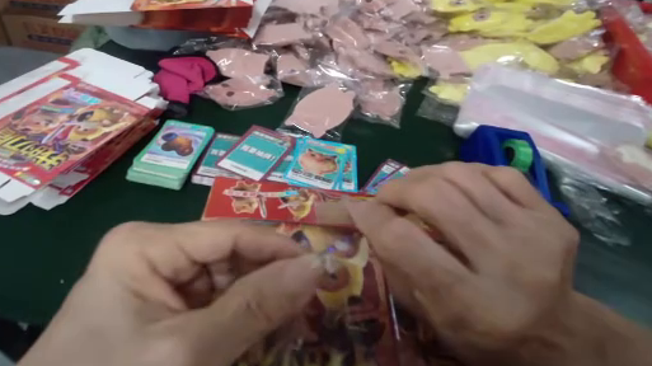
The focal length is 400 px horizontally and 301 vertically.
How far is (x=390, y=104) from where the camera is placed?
1.946 ft

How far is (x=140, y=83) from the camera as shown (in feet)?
1.44

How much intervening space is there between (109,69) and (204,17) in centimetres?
17.0

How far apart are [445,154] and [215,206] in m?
0.43

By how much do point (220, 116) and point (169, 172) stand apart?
14.9 cm

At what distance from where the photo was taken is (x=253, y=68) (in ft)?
1.88

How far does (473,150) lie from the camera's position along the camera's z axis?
53.0 cm

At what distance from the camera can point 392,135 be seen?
0.58m

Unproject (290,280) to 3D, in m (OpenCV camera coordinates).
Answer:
(-0.013, 0.041, 0.157)

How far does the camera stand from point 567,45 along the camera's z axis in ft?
2.33

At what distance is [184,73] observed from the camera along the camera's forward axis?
527 mm

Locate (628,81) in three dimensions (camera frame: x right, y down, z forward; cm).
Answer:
(46.7, -21.0, 66.8)

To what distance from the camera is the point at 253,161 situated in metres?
0.44

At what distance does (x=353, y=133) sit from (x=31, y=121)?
1.279 ft

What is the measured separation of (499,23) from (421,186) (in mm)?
773

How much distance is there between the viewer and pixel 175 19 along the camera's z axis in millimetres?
487

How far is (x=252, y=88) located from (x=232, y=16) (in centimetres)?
14.4

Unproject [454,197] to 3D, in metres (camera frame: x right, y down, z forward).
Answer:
(0.046, 0.005, 0.166)
